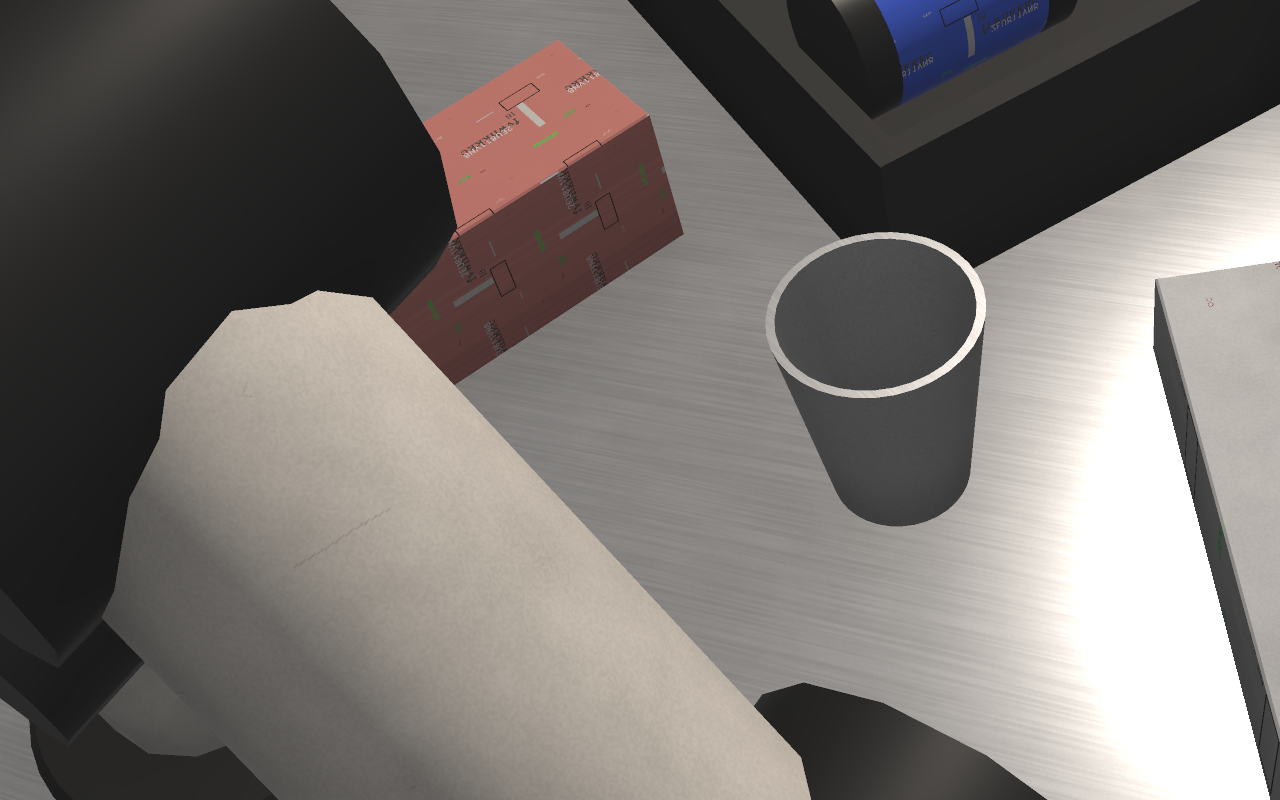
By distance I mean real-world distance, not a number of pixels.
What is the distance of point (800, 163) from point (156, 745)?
0.334 metres

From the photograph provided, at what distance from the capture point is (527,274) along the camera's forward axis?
25.59 inches

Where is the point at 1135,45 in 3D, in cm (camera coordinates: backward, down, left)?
(-59.8, -13.0, -18.1)

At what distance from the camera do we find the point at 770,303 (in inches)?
21.11

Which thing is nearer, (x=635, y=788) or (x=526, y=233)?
(x=635, y=788)

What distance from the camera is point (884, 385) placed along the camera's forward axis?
0.589m

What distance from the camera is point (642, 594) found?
325 mm

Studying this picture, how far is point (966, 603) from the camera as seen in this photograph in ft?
1.801

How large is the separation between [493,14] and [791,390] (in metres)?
0.363

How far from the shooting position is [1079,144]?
0.620 meters

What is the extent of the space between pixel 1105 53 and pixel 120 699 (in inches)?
15.98

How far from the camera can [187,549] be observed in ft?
0.939

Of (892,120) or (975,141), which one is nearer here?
(975,141)

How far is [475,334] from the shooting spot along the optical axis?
0.653m

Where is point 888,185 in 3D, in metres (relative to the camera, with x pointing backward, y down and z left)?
(-0.588, -0.077, -0.089)

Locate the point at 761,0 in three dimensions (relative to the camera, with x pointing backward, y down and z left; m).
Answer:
(-0.771, -0.188, -0.057)

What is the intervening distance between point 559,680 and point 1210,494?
293 mm

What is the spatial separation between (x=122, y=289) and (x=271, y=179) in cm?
3.4

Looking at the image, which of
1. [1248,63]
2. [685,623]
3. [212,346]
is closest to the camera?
[212,346]

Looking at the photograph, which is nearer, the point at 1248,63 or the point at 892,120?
the point at 1248,63

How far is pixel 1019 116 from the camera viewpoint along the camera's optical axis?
595 millimetres

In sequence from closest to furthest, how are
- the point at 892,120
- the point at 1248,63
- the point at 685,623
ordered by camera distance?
the point at 685,623
the point at 1248,63
the point at 892,120

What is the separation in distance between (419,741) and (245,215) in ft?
0.321
